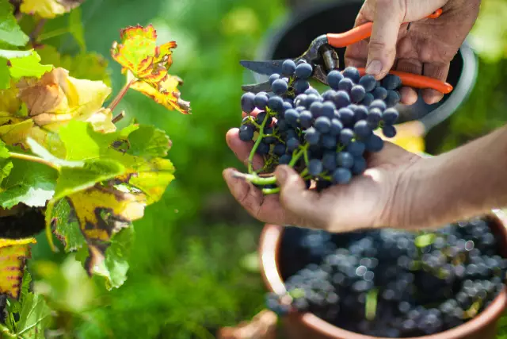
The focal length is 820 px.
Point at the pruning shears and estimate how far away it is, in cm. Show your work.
Position in the image: (330, 61)
Endpoints: (240, 63), (449, 83)
Size in pixels = √((449 − 240)² + (83 − 63)²) = 210 px
Physical size ≈ 21.2 cm
Depth = focal length × physical size ÷ size in pixels = 820 × 21.2 ÷ 210 = 82.8 cm
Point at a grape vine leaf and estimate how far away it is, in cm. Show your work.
Position in the image: (61, 98)
Endpoints: (20, 98), (108, 94)
Size in pixels = √((108 − 20)² + (98 − 94)²) = 88 px
Physical size ≈ 7.9 cm
Depth = focal length × physical size ÷ size in pixels = 820 × 7.9 ÷ 88 = 73.6 cm
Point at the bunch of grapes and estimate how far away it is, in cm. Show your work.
Position in the image: (318, 125)
Endpoints: (241, 139), (398, 102)
Size in pixels = √((398 − 241)² + (139 − 102)²) = 161 px
Physical size ≈ 14.0 cm
Depth = focal length × physical size ÷ size in pixels = 820 × 14.0 ÷ 161 = 71.3 cm
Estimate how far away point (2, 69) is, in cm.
67.5
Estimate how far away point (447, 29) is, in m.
0.90
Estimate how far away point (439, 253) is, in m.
0.97
